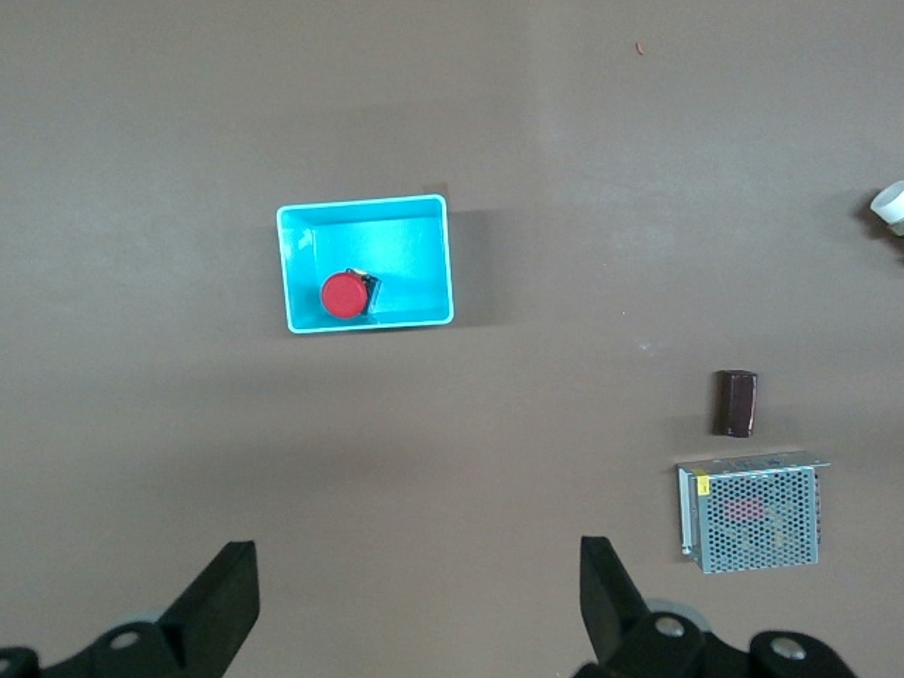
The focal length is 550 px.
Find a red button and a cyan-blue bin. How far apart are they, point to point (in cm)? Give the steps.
Red button: at (343, 293), depth ≈ 46.7 cm
Cyan-blue bin: at (393, 239), depth ≈ 53.6 cm
Offset across the image ≈ 6.8 cm
Depth offset = 53.6 − 46.7 = 6.9 cm
Straight-line distance = √(offset across the image² + depth offset²) = √(6.8² + 6.9²) = 9.7 cm
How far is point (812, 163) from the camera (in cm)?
51.1
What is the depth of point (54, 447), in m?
0.576
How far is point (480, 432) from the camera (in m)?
0.556
